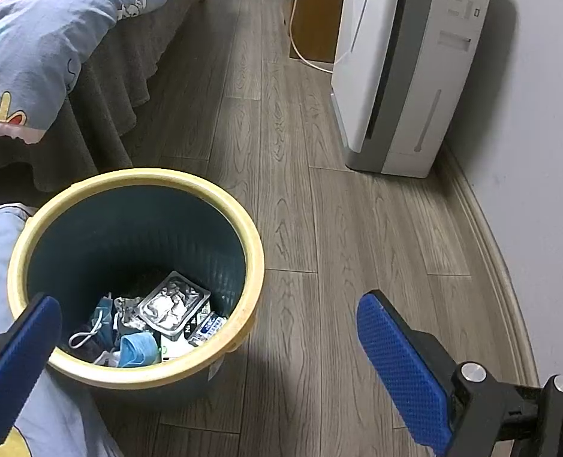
Measured in 3D, the distance from the surface at (351, 6) to the surface at (405, 288) is 69.7 centimeters.
For the surface at (319, 85) versus the surface at (405, 288), the deeper object is the surface at (319, 85).
The distance of the surface at (11, 81) from the surface at (333, 308) is about 60.6 centimeters.
The range from the camera to the surface at (11, 81) is 32.4 centimeters.
The photo places the surface at (333, 308) at a depth of 64.2 centimeters.
The estimated depth of the surface at (464, 329) from the camera is 64.2 centimeters.
